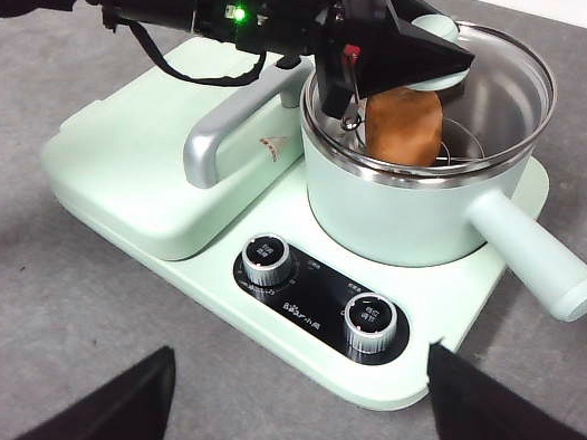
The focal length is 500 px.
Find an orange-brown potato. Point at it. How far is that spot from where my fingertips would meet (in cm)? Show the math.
Where the fingertips would meet: pixel (304, 361), depth ≈ 12.3 cm
Orange-brown potato: pixel (404, 125), depth ≈ 33.1 cm
Forward = object depth - fingertip depth = 33.1 - 12.3 = 20.8 cm
Right of the fingertips ≈ 6.8 cm
Down from the fingertips ≈ -10.5 cm
Distance = √(forward² + right² + down²) = √(20.8² + 6.8² + (-10.5)²) = 24.3 cm
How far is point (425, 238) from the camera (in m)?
0.33
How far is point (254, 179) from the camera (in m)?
0.39
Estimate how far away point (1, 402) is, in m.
0.37
